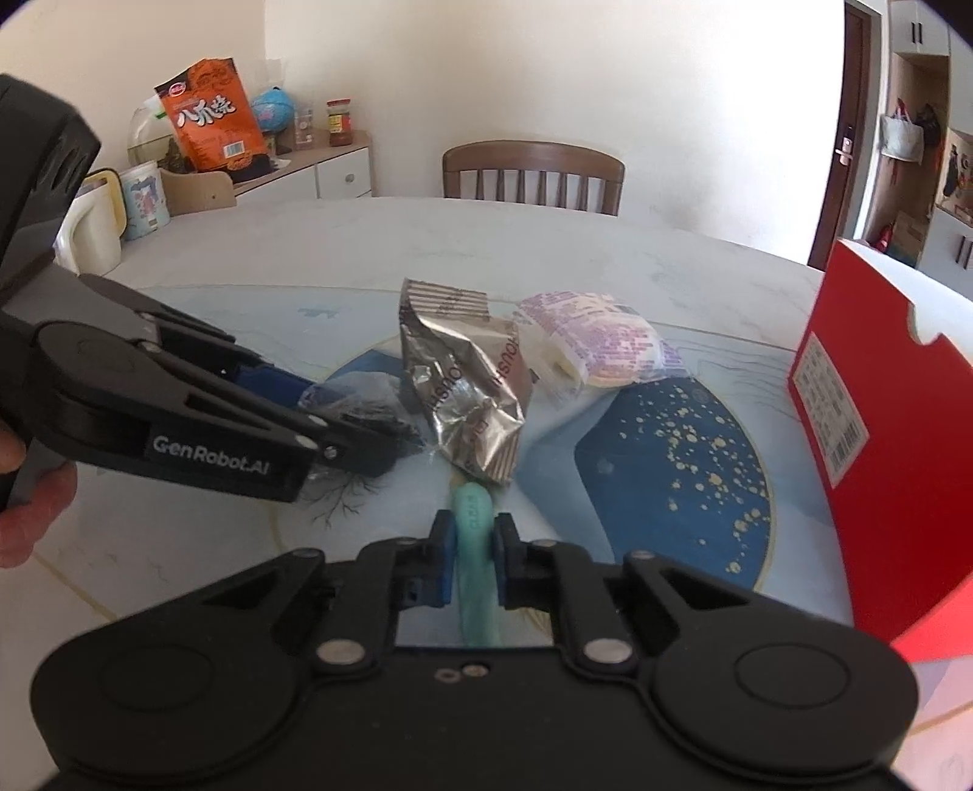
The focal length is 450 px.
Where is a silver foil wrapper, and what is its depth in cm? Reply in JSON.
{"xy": [464, 364], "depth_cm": 18.9}
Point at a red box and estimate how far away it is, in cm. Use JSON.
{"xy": [852, 369], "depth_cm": 17.4}
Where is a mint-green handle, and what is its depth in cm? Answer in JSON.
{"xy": [471, 501], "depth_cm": 13.2}
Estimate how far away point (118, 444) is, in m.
0.080
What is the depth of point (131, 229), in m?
0.558
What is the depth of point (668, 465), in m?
0.204
